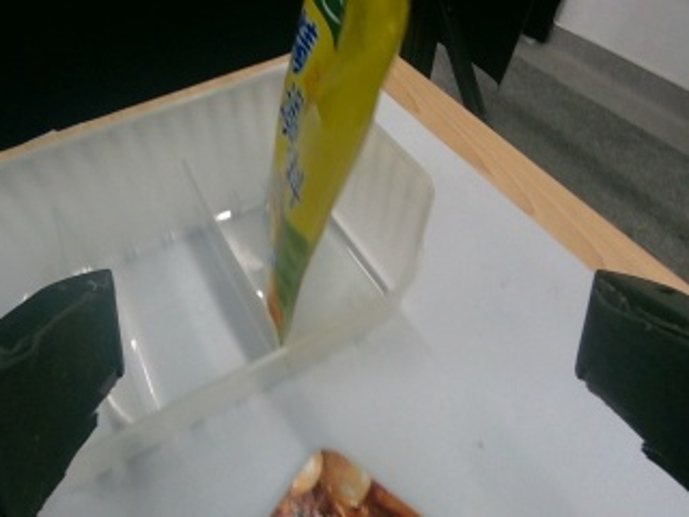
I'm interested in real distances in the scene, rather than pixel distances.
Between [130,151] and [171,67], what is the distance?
1.076 metres

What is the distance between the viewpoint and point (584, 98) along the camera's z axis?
1.495m

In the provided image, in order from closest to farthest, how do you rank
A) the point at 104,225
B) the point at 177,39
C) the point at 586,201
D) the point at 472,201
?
1. the point at 104,225
2. the point at 472,201
3. the point at 177,39
4. the point at 586,201

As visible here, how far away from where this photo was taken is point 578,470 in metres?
0.236

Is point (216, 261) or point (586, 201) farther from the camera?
point (586, 201)

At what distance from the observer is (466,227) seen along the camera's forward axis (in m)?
0.325

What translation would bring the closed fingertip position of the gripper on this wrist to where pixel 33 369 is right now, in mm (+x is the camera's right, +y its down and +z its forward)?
(-42, 9, -53)

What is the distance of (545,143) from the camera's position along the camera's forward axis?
136.9cm

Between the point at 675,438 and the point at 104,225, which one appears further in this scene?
the point at 104,225

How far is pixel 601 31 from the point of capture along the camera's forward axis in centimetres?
150.6

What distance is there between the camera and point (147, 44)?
1101 mm

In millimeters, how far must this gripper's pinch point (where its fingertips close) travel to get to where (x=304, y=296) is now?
182

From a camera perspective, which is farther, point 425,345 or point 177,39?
point 177,39

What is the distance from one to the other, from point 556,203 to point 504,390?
6.84 inches

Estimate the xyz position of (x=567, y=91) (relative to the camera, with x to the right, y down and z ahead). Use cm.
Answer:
(69.3, -52.2, 151.5)

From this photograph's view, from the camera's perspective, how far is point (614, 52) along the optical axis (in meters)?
1.505

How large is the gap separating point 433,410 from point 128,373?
0.556 feet

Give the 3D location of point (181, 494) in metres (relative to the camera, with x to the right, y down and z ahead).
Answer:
(-0.079, 0.114, 0.220)

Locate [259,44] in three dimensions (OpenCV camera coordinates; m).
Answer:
(-0.237, -0.595, 1.281)

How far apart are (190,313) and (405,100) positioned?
11.24 inches

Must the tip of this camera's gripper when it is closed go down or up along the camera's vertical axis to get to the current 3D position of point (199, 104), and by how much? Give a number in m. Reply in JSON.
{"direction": "up", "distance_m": 0.094}

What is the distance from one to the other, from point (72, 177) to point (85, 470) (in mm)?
152

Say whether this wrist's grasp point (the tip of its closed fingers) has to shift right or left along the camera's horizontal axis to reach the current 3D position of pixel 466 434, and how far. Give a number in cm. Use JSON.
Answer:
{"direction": "right", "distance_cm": 6.2}

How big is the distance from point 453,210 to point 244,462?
21.2cm

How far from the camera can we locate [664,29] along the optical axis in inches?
53.86

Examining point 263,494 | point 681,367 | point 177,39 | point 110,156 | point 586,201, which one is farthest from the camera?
point 586,201

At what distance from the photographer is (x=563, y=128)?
55.42 inches
